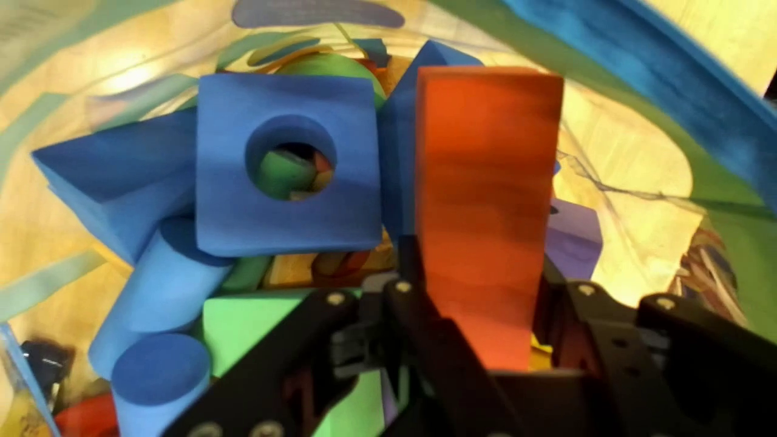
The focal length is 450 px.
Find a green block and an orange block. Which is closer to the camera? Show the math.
Green block: pixel (244, 316), depth: about 22.2 cm
Orange block: pixel (489, 108), depth: about 12.4 cm
Comparison: 12.4 < 22.2
Answer: orange block
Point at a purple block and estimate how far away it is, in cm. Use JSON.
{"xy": [573, 264], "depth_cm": 21.8}
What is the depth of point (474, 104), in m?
0.12
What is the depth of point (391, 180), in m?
0.21
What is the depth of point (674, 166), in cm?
38.3
